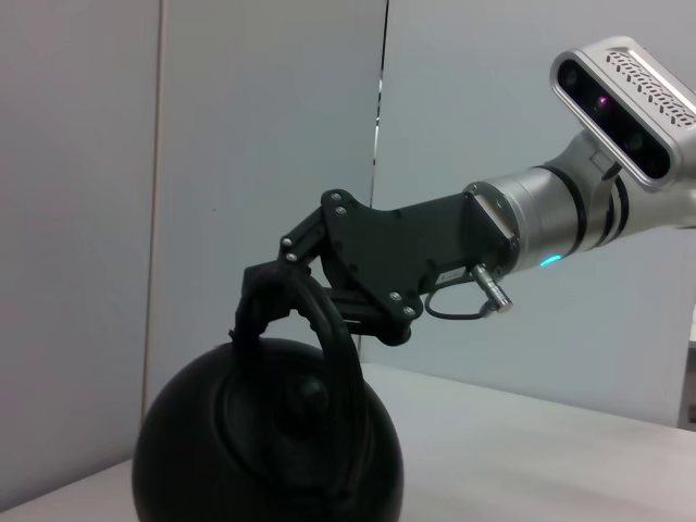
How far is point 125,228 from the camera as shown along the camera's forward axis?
52.0cm

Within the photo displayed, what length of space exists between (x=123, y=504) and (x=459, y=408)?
0.39 metres

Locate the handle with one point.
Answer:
[332, 360]

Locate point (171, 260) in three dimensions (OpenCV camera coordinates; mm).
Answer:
(-145, -3, 570)

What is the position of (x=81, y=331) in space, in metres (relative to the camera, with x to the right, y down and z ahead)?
(-0.193, 0.050, 0.497)

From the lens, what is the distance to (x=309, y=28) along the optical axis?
70.7cm

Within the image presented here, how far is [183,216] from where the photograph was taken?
574mm

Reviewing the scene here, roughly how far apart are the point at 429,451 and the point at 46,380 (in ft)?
1.09

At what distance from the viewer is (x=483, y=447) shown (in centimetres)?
62.7

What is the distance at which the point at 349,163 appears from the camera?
2.728ft

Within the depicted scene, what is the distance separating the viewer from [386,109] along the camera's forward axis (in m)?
0.88

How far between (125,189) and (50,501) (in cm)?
23.1

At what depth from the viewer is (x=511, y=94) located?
798mm

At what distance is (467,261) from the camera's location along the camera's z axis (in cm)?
35.3

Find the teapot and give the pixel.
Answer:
[266, 446]

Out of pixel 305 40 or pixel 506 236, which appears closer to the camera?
pixel 506 236

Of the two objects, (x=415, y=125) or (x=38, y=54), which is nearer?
(x=38, y=54)

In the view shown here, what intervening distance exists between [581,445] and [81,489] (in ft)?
1.50
